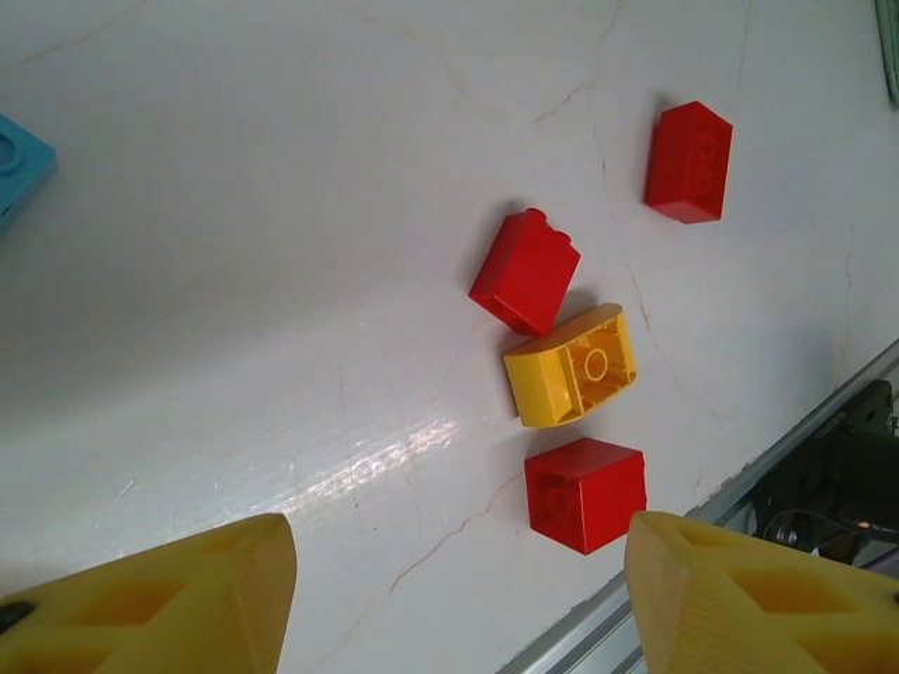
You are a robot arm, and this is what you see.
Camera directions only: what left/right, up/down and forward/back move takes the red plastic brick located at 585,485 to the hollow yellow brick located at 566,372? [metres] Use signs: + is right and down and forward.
-0.006, -0.042, 0.006

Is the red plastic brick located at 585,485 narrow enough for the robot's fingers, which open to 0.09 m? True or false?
True

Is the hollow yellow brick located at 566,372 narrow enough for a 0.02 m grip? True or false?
False

